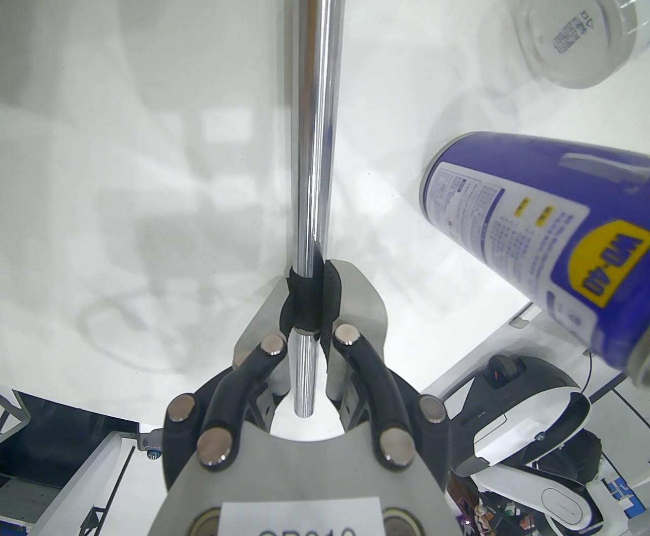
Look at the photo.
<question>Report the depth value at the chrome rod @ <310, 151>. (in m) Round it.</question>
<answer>~0.09 m</answer>
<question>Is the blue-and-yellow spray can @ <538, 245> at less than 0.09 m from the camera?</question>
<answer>yes</answer>
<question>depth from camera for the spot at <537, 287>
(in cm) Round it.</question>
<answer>~6 cm</answer>
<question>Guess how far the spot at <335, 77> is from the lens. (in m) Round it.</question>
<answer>~0.08 m</answer>
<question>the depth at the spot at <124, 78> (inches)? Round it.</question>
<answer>~3 in</answer>
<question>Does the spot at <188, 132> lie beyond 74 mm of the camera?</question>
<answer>yes</answer>
